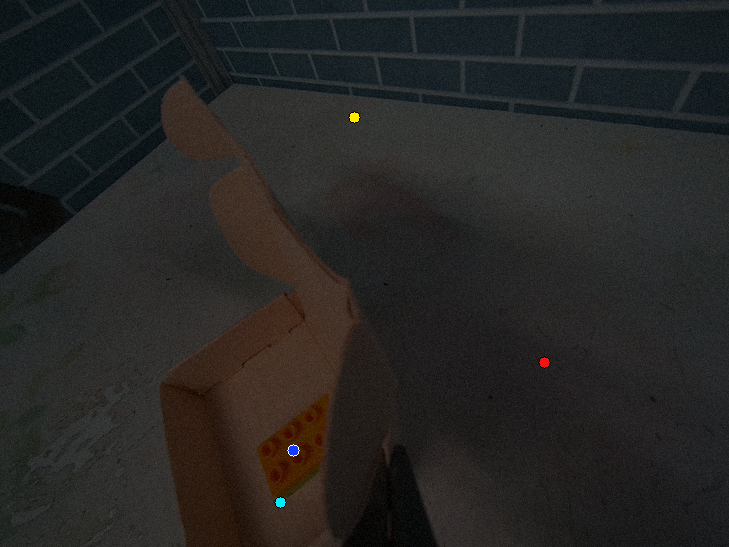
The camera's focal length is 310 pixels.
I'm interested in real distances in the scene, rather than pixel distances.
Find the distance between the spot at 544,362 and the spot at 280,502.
19.6cm.
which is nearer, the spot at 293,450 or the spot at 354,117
The spot at 293,450.
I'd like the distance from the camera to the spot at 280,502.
19.8cm.
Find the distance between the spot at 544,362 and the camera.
20.4cm.
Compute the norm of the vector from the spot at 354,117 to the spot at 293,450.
40.3cm.
